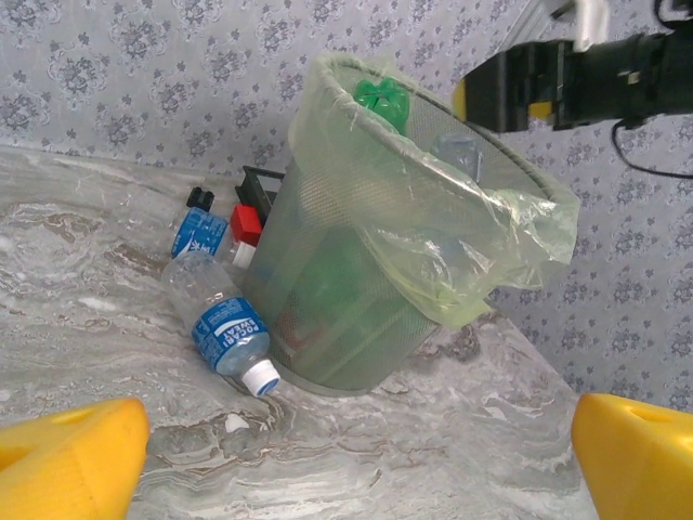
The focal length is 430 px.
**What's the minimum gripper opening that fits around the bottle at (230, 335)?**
6.1 centimeters.

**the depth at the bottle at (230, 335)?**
39.3 centimeters.

